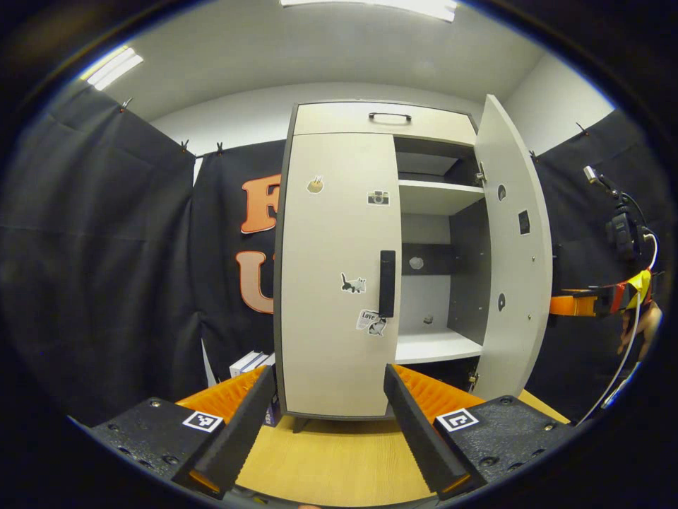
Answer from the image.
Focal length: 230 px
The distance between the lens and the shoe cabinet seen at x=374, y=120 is 511 millimetres.
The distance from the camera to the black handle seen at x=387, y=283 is 433 millimetres.
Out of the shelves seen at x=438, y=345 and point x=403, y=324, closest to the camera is the shelves seen at x=438, y=345.
